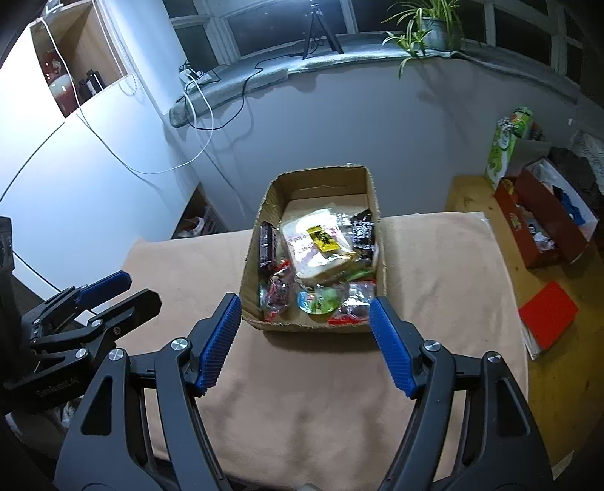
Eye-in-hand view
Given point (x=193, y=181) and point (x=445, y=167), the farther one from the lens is point (x=193, y=181).
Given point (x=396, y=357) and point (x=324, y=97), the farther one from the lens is point (x=324, y=97).
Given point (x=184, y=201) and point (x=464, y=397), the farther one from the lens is point (x=184, y=201).
